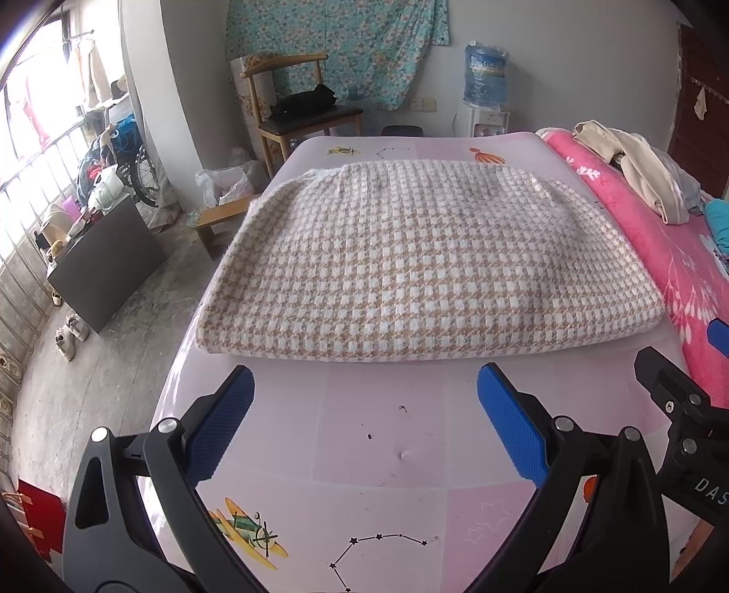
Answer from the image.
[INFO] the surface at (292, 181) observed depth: 0.357 metres
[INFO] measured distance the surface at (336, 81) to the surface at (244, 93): 0.550 metres
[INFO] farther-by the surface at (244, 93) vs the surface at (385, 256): 0.947 metres
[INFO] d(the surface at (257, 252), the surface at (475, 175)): 0.266 metres
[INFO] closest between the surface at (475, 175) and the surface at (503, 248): the surface at (503, 248)
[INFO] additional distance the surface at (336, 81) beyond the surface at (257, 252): 1.077 metres
